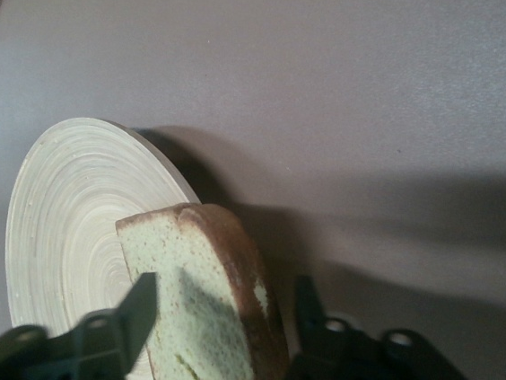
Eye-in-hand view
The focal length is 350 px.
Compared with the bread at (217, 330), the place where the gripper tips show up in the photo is higher.
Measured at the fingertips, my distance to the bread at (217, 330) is 1.8cm.
